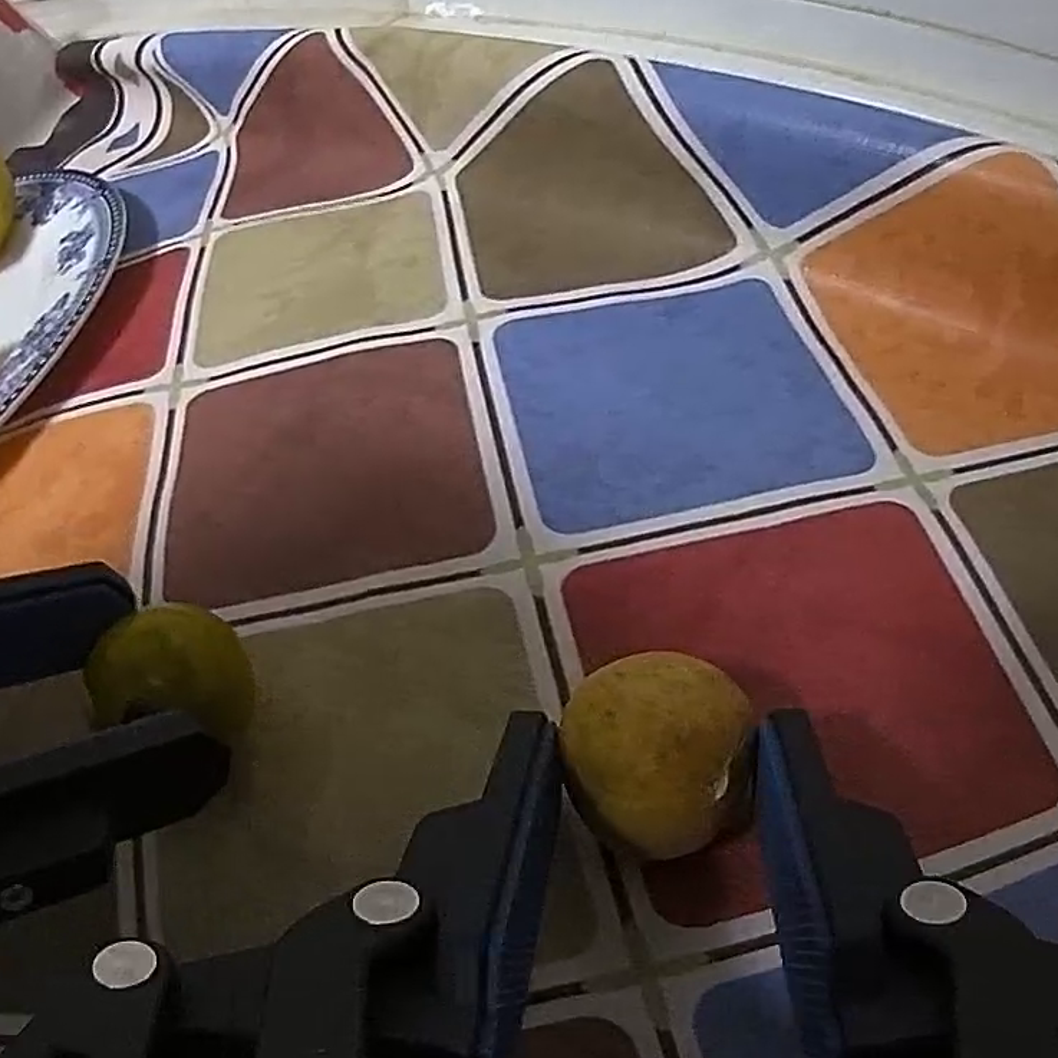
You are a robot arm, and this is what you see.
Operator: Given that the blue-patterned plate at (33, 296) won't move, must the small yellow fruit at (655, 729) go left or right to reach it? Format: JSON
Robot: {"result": "left"}
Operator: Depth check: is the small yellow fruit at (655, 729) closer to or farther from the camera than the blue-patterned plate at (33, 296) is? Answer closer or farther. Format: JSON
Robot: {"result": "closer"}
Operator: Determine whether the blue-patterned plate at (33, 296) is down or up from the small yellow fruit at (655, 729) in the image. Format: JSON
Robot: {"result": "up"}
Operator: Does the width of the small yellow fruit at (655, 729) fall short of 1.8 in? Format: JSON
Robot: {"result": true}
